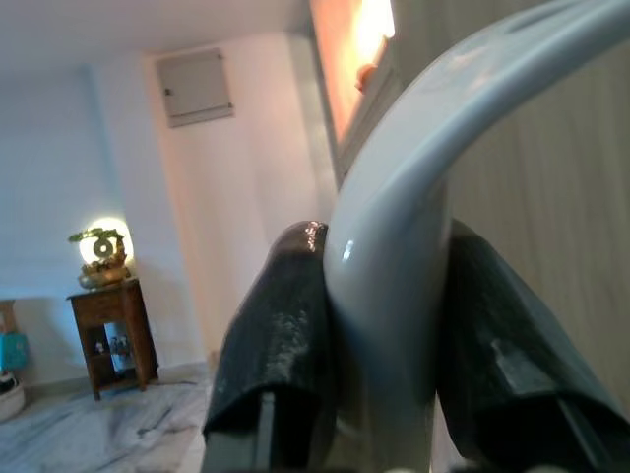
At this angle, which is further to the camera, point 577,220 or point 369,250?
point 577,220

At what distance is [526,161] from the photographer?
82.7 centimetres

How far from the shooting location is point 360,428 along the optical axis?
73 millimetres

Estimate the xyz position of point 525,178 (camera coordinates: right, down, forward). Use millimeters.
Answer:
(436, -109, 832)

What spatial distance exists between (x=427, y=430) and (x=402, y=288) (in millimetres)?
34

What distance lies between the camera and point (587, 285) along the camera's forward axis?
2.837ft

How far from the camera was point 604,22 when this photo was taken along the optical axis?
0.068 metres

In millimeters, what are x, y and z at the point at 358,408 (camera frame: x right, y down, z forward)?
(8, 31, 71)

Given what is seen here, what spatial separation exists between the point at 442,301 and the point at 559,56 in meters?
0.048

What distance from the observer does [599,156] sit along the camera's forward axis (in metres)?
0.829

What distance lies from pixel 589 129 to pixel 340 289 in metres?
0.969

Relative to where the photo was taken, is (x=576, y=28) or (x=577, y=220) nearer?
(x=576, y=28)

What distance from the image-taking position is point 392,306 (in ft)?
0.200

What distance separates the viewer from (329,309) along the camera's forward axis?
0.064 m

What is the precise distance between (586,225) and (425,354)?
0.960m

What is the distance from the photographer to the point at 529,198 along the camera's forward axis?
0.838m

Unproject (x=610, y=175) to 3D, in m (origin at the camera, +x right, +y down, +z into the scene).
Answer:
(0.617, -0.116, 0.836)

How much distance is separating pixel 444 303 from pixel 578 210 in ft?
3.105

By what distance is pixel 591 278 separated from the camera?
86.3 cm
